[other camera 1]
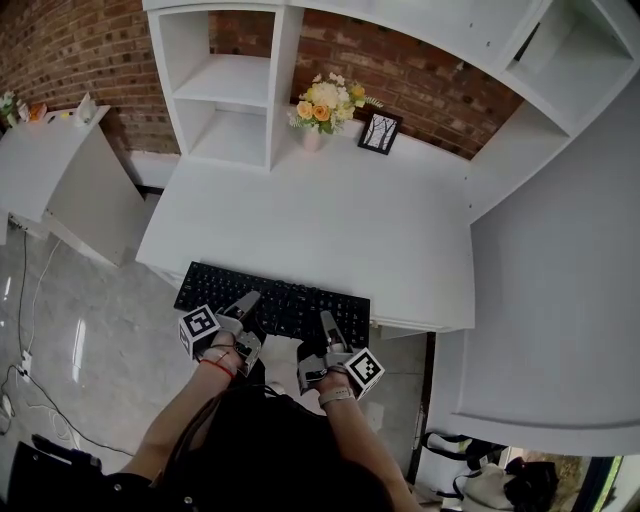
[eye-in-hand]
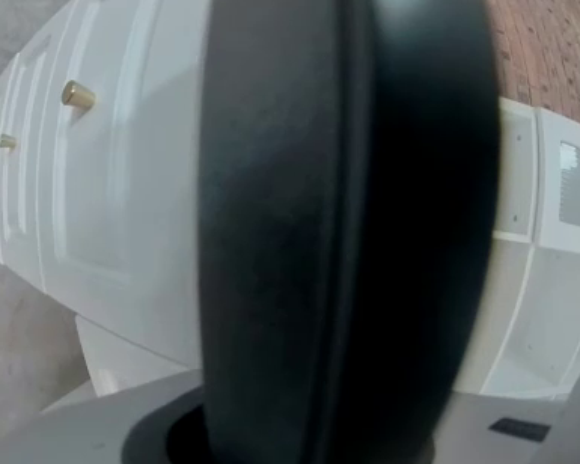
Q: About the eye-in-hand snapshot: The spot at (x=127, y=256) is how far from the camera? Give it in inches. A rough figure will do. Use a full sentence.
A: Along the camera's viewing axis, the spot at (x=127, y=256) is 5 inches out.
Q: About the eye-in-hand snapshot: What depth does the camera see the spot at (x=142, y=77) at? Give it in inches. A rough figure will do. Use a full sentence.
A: The spot at (x=142, y=77) appears at a camera distance of 5 inches.
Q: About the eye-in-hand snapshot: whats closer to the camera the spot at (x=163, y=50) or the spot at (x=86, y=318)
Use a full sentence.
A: Comparing how far the spot at (x=163, y=50) and the spot at (x=86, y=318) are from the camera, the nearer is the spot at (x=163, y=50).
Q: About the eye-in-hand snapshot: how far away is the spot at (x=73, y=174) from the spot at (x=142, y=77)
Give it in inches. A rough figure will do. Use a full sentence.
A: As the crow flies, the spot at (x=142, y=77) to the spot at (x=73, y=174) is 4 inches.
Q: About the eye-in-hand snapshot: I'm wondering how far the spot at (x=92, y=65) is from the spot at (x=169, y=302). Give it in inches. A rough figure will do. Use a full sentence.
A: The 3D distance between the spot at (x=169, y=302) and the spot at (x=92, y=65) comes to 9 inches.
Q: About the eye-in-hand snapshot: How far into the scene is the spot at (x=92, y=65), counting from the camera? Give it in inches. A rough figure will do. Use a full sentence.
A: The distance between the lens and the spot at (x=92, y=65) is 5 inches.
